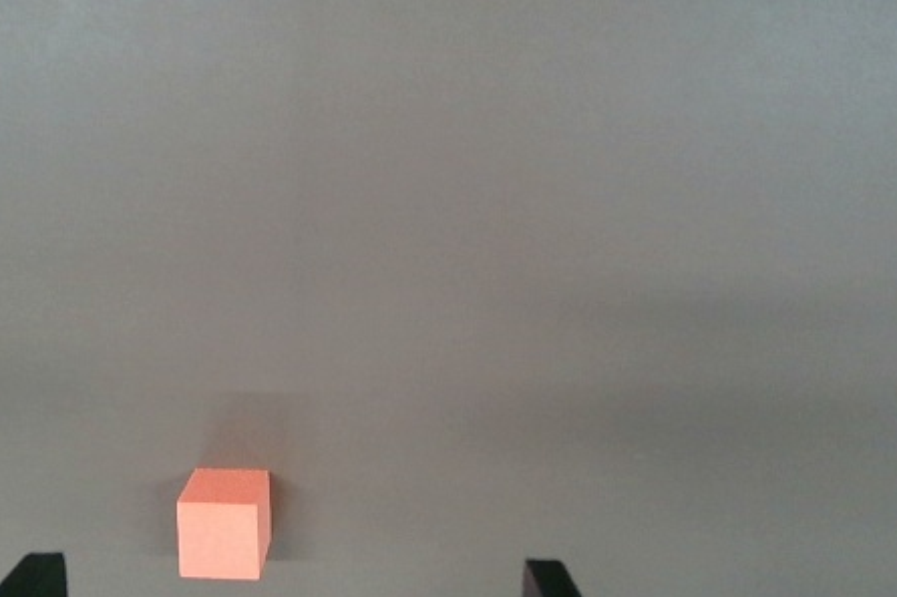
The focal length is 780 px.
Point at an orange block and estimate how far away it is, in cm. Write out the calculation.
Location: (224, 503)
Edges: (224, 469), (224, 577)
Span in the image = 577 - 469 = 108 px
Real span ≈ 8.1 cm
Distance = focal length * real span / span in the image = 780 * 8.1 / 108 = 58.5 cm
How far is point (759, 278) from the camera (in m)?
0.576
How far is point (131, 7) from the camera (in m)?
0.547
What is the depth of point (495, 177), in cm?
56.6
